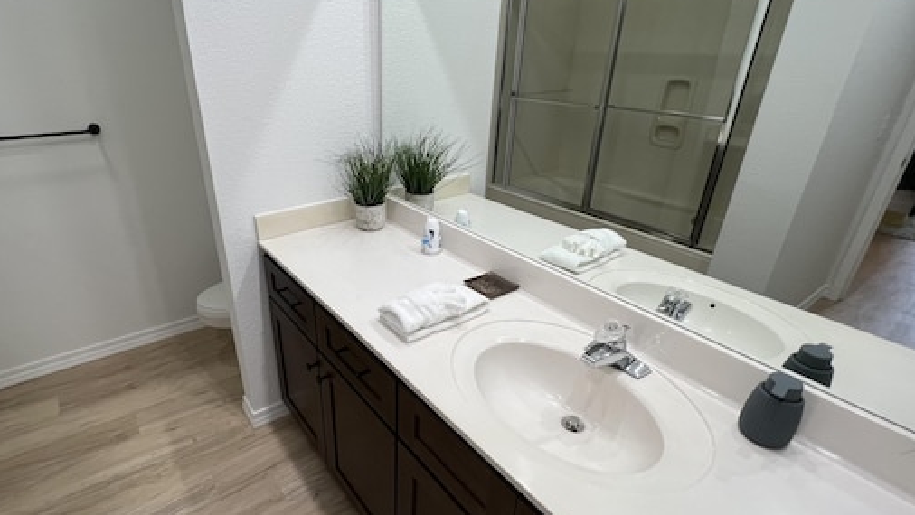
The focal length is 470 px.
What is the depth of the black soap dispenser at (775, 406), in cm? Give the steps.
Endpoints: (790, 374), (755, 445)
Real size ≈ 13.4 cm
Size in the image = √((790 − 755)² + (445 − 374)²) = 79 px
Depth = focal length × real size / size in the image = 470 × 13.4 / 79 = 79.7 cm
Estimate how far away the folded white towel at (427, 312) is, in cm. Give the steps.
Endpoints: (384, 325), (476, 291)
Real size ≈ 24.2 cm
Size in the image = √((476 − 384)² + (325 − 291)²) = 98 px
Depth = focal length × real size / size in the image = 470 × 24.2 / 98 = 116.1 cm
